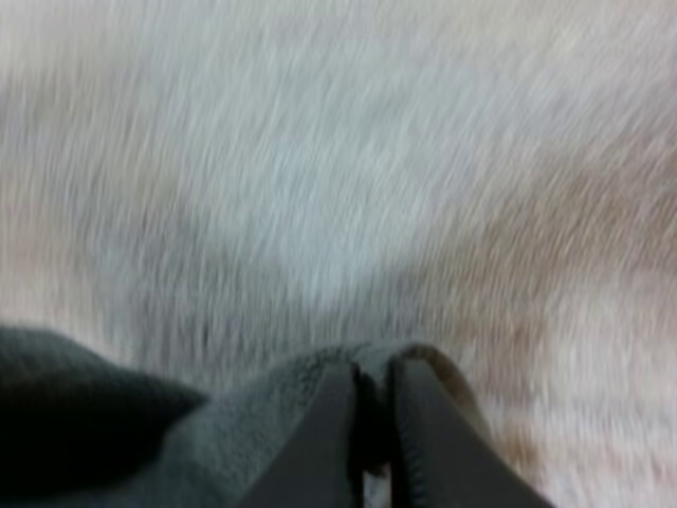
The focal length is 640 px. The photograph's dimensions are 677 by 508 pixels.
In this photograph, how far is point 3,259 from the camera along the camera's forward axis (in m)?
0.360

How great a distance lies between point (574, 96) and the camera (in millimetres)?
220

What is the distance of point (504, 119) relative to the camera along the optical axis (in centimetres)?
23.0

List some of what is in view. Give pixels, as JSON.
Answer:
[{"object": "towel", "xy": [244, 446]}]

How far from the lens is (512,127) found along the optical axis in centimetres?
22.9
